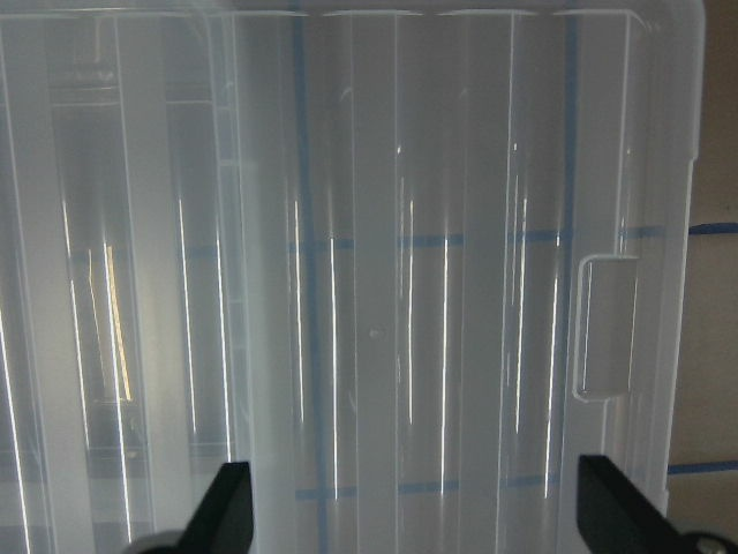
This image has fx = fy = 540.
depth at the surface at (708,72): 0.47 metres.
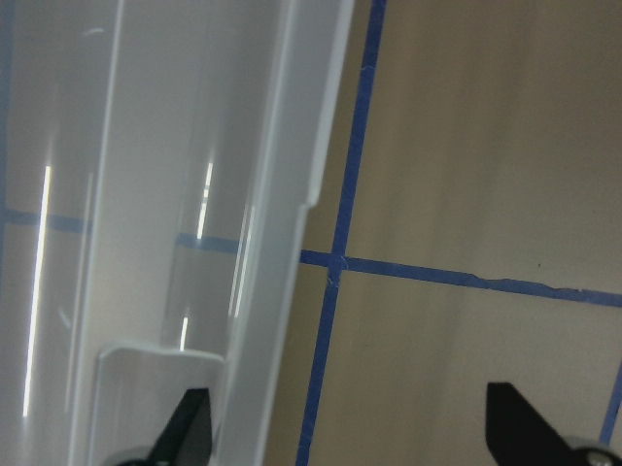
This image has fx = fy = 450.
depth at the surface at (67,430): 0.34 metres.
